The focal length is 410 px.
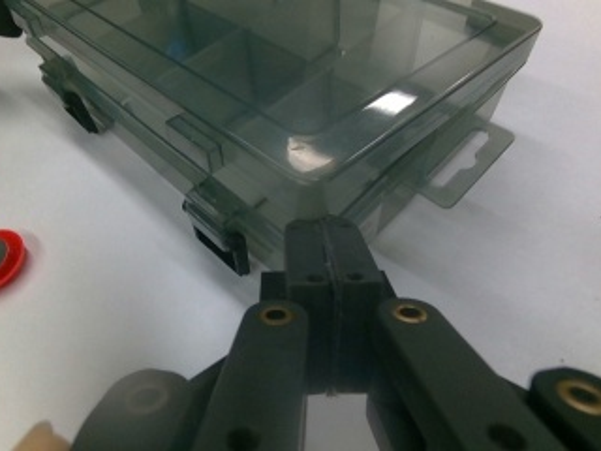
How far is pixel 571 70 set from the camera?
8.28 inches

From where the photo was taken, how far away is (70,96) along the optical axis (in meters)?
0.185

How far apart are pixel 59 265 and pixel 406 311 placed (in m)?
0.148

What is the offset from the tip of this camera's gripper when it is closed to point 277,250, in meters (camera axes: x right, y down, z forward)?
(-0.011, 0.001, 0.009)

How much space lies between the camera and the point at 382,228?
0.523 feet

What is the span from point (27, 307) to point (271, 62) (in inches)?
5.69

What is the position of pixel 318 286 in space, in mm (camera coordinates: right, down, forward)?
(3, 11, 74)

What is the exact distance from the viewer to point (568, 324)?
0.457 ft

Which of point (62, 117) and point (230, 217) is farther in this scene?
point (62, 117)

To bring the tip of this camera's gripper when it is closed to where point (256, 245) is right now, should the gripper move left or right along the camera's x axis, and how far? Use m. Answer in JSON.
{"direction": "left", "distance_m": 0.018}

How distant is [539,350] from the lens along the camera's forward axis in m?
0.135

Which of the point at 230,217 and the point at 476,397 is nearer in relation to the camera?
the point at 476,397

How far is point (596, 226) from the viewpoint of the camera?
16.0cm

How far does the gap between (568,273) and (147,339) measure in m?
0.152

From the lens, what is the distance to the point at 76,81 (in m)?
0.176

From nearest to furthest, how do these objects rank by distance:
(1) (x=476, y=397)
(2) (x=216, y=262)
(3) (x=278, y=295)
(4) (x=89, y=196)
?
(1) (x=476, y=397) < (3) (x=278, y=295) < (2) (x=216, y=262) < (4) (x=89, y=196)

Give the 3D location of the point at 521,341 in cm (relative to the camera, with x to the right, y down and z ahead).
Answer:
(7.2, 3.8, 13.7)

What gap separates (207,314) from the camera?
147 mm

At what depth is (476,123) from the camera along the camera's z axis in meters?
0.146

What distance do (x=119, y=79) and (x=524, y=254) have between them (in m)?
0.161

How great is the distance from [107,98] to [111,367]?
10.5 cm

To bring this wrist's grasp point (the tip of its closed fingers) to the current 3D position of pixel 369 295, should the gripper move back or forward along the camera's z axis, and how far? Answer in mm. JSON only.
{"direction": "back", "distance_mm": 39}

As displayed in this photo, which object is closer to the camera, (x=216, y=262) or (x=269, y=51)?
(x=216, y=262)

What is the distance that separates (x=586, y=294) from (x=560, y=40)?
15.2 cm

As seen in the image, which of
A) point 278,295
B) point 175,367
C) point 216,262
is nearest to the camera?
point 278,295

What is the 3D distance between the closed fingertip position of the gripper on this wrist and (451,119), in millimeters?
65

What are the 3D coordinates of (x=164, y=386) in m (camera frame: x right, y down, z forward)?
(-0.019, 0.022, 0.056)
